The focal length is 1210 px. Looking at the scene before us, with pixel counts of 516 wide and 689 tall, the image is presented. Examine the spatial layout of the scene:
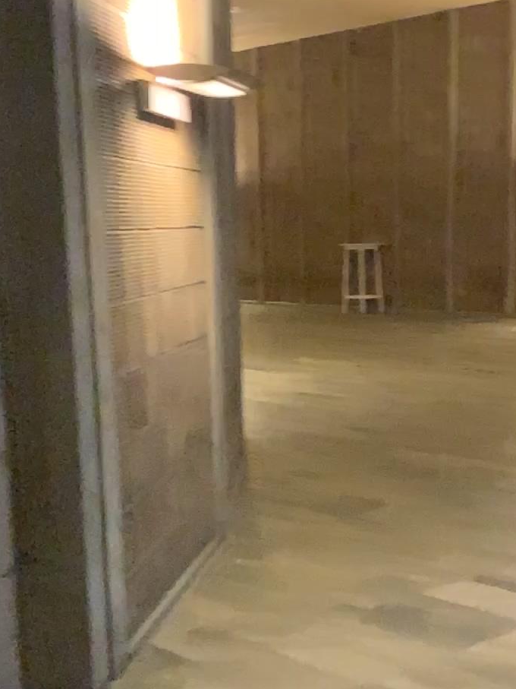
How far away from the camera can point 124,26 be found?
188 inches

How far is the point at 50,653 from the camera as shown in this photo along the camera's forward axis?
400 cm

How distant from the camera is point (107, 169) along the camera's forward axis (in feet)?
14.4

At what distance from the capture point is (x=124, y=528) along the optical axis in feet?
14.6

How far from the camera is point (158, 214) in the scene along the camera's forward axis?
15.8ft

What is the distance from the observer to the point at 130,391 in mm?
4551

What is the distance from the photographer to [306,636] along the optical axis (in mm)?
4539

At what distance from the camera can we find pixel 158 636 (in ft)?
15.1

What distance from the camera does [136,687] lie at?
13.5ft
